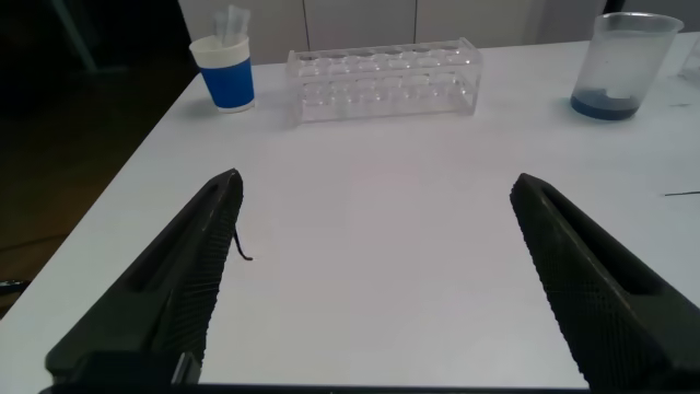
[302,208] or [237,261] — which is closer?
[237,261]

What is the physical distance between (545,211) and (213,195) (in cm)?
9.5

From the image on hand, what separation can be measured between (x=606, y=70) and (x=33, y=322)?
1.954 ft

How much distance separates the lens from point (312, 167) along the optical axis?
390mm

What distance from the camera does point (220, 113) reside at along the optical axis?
51.0 cm

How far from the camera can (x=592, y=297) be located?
0.079 metres

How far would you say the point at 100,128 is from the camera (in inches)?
87.25

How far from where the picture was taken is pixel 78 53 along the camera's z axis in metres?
3.028

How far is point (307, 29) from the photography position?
49.90 inches

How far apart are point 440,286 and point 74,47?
3868mm

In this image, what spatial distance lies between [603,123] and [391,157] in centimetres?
26.4

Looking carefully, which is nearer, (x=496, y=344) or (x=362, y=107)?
(x=496, y=344)

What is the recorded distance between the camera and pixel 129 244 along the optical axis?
319mm

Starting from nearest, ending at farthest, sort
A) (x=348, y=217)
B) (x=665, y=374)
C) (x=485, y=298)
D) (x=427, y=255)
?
(x=665, y=374), (x=485, y=298), (x=427, y=255), (x=348, y=217)

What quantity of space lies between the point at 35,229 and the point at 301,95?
1701 mm

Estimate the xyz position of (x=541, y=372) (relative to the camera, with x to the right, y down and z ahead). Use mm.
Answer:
(122, 108, 215)

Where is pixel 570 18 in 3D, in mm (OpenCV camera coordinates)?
(751, -589, 1159)

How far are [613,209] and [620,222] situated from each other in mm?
17

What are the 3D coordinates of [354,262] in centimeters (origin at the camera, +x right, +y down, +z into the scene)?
(0.9, 5.4, 28.8)

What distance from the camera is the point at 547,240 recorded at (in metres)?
0.098

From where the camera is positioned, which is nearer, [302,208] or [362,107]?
[302,208]

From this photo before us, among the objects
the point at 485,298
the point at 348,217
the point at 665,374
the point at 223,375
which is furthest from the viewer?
the point at 348,217

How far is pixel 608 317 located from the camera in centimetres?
7.4
